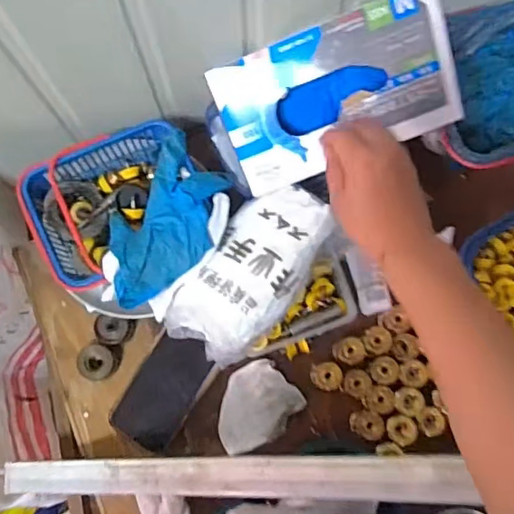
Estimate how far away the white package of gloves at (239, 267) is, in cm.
54.0
